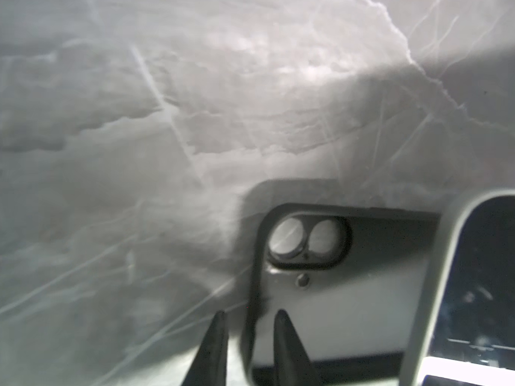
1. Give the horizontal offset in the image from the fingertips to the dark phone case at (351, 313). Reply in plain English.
The left-right offset of the dark phone case with respect to the end effector is 0.048 metres right.
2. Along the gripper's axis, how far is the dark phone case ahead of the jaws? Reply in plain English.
The fingertips would draw level with the dark phone case after a forward move of 0.019 metres.
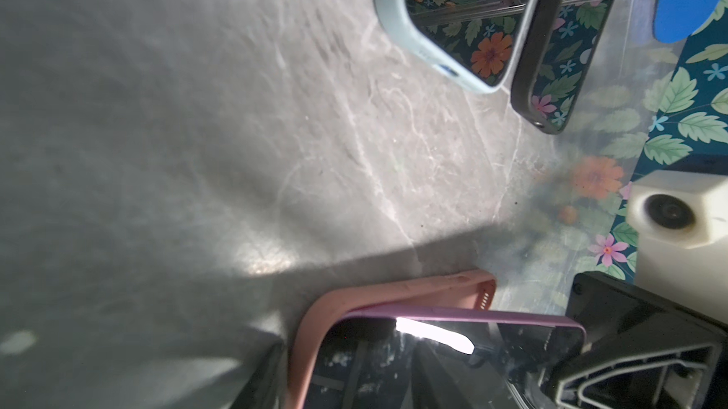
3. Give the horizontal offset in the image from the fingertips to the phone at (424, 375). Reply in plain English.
The left-right offset of the phone at (424, 375) with respect to the end effector is 0.022 metres right.
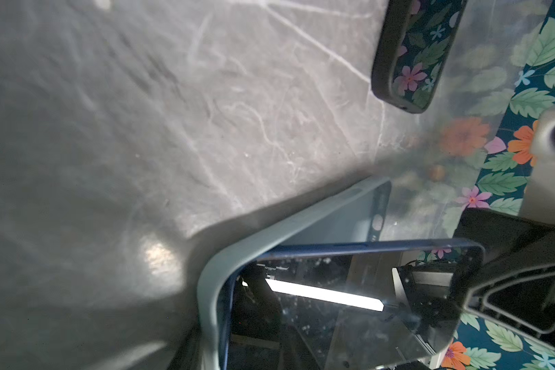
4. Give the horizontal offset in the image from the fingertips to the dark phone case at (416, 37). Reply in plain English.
The left-right offset of the dark phone case with respect to the end effector is 0.097 metres right.
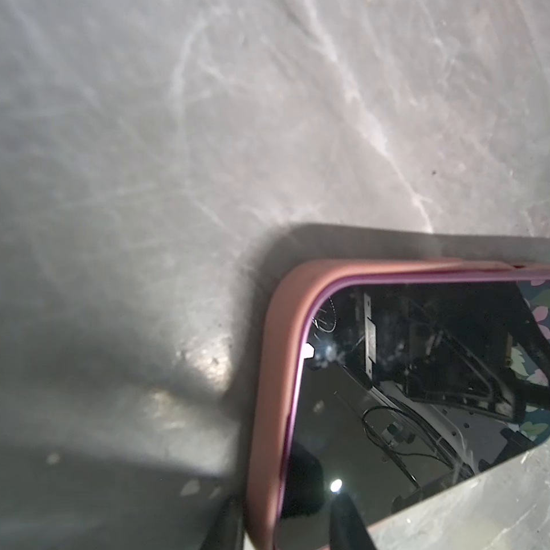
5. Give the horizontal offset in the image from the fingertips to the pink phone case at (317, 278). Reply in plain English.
The left-right offset of the pink phone case with respect to the end effector is 0.007 metres right.
